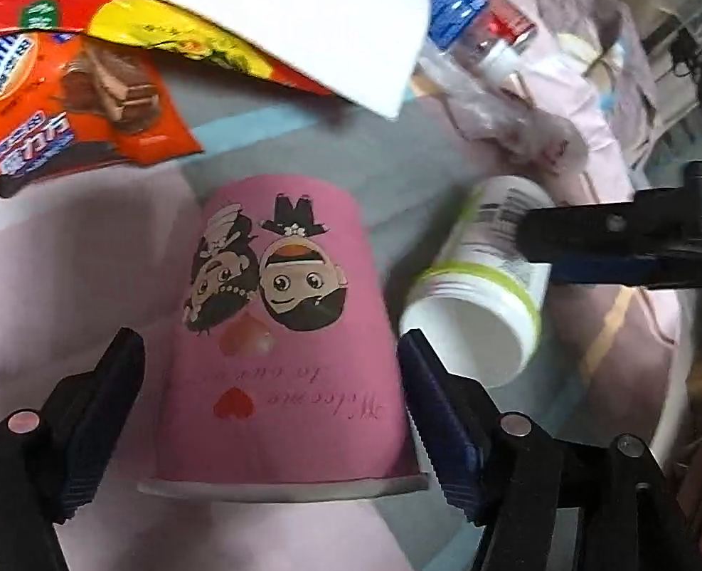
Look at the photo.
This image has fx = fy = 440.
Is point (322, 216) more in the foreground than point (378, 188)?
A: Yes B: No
A: Yes

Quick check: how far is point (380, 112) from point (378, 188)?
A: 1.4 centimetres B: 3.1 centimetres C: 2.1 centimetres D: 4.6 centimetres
D: 4.6 centimetres

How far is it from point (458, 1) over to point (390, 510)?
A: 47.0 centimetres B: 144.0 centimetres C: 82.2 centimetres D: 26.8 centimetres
D: 26.8 centimetres

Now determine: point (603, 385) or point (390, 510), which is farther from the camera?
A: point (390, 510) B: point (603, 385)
B: point (603, 385)

